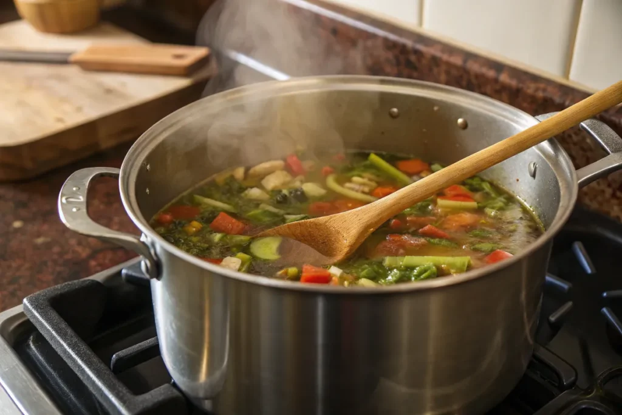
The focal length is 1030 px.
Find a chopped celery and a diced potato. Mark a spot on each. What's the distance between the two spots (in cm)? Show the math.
Chopped celery: at (424, 260), depth ≈ 63.4 cm
Diced potato: at (266, 169), depth ≈ 74.6 cm
Offset across the image ≈ 11.9 cm
Depth offset = 74.6 - 63.4 = 11.2 cm
Straight-line distance = √(offset across the image² + depth offset²) = √(11.9² + 11.2²) = 16.3 cm
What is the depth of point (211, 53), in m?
0.950
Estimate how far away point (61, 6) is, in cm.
96.3
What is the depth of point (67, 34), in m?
0.993
